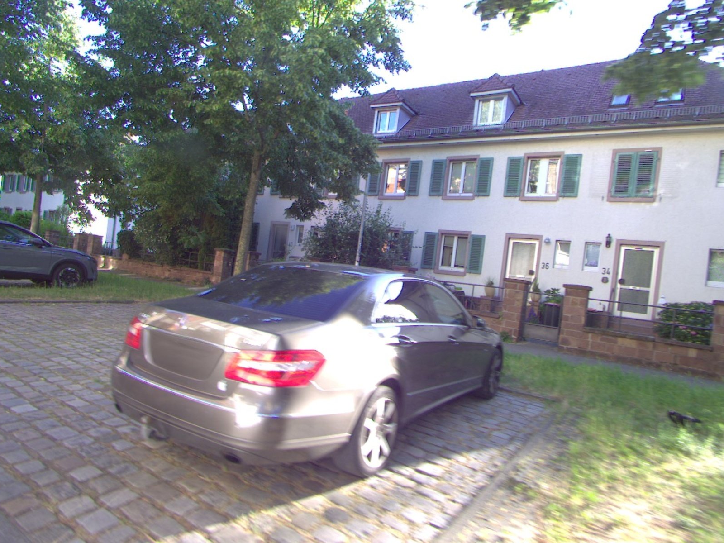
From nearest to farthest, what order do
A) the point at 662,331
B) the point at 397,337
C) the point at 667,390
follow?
the point at 397,337 < the point at 667,390 < the point at 662,331

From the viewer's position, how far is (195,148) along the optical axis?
12056 mm

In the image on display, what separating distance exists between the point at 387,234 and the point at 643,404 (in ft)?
33.0

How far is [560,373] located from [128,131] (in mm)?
9738

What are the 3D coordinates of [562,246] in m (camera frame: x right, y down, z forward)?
(6.69, -0.81, 14.56)

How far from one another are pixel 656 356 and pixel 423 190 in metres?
10.2

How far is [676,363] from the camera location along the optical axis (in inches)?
359

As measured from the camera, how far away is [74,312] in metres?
8.82

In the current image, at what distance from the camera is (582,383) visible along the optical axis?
6239 millimetres

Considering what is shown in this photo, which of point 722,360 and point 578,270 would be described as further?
point 578,270

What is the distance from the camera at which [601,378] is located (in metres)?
6.64

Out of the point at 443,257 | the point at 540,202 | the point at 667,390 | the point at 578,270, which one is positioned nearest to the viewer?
the point at 667,390

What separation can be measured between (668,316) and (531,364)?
21.8 feet

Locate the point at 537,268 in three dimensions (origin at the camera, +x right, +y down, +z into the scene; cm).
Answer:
(592, -12, 1472)

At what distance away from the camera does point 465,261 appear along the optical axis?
53.7 ft

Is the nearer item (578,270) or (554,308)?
(554,308)

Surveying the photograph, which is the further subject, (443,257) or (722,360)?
(443,257)

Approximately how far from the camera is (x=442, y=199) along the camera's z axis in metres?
17.0

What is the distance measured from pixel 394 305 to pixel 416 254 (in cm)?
1400

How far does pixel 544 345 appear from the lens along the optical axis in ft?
35.7

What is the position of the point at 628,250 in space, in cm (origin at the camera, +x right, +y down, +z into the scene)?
(825, -64, 1338)

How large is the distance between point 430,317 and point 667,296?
12.0 m

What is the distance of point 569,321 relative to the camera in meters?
10.4
